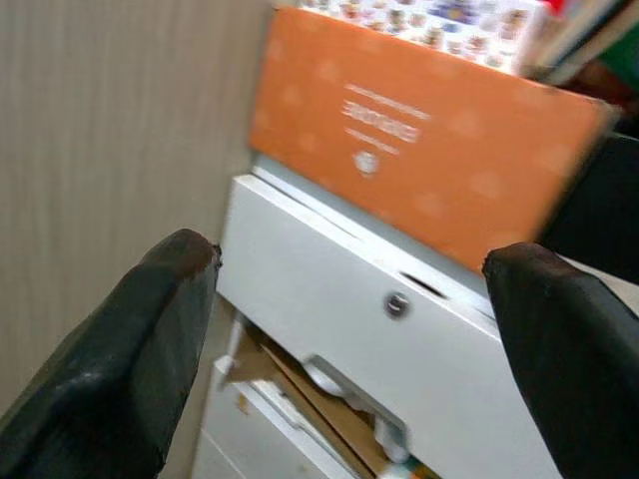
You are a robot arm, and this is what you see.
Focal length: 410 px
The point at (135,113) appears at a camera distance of 11.1in.
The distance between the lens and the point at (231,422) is 20.1in.
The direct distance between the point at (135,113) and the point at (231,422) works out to 15.6in.
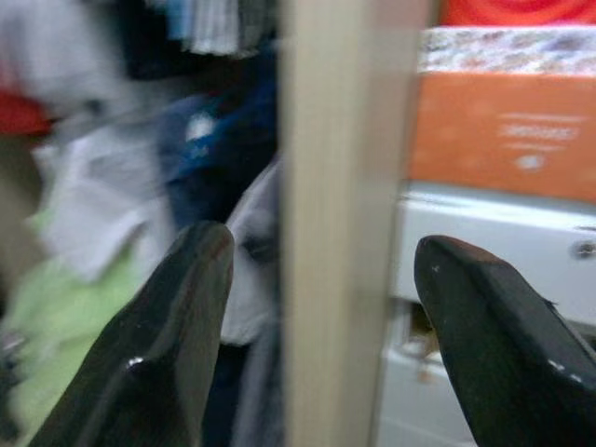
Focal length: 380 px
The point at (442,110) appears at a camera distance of 16.8in.
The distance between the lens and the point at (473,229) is 17.5in.
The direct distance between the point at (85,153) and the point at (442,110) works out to 18.4in.
